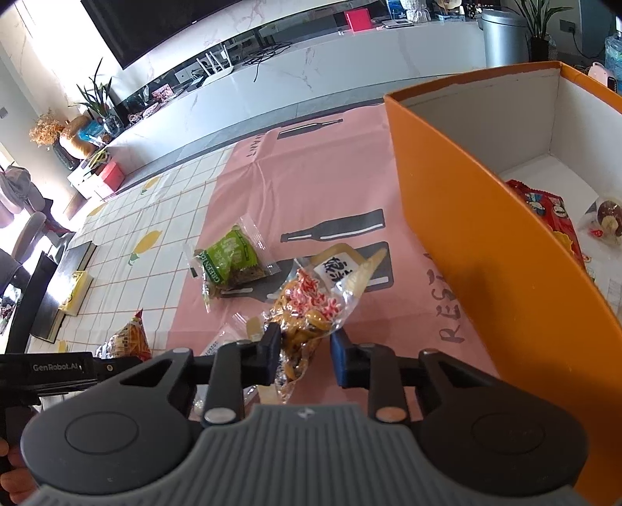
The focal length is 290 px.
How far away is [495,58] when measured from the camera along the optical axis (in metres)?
0.946

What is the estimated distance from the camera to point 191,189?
403 millimetres

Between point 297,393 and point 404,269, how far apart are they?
0.120m

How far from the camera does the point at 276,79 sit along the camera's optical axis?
1326 mm

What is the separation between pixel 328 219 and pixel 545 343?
21.5 centimetres

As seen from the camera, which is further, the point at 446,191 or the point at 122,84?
the point at 122,84

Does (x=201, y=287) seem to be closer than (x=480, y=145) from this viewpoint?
No

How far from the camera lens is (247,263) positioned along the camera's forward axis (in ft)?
0.804

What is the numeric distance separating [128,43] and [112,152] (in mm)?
816

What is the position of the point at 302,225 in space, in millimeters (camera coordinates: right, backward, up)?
(-5, -281, 36)

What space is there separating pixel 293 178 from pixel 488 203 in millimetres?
254

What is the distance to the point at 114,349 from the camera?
0.669 feet

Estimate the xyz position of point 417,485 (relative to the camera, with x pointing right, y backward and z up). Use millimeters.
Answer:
(18, -35, -37)

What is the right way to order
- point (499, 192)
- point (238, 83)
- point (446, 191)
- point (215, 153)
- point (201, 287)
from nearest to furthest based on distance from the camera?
point (499, 192), point (446, 191), point (201, 287), point (215, 153), point (238, 83)

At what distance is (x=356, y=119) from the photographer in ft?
1.208

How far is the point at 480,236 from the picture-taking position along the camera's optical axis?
123mm

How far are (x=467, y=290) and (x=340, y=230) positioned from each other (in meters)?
0.128

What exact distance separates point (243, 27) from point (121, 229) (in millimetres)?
1539

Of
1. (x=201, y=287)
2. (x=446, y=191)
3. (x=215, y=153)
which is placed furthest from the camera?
(x=215, y=153)

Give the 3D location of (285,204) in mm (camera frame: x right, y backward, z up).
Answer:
(-23, -307, 61)

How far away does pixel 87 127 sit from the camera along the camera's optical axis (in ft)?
5.080

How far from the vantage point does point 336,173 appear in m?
0.308

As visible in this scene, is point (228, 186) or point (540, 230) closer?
point (540, 230)
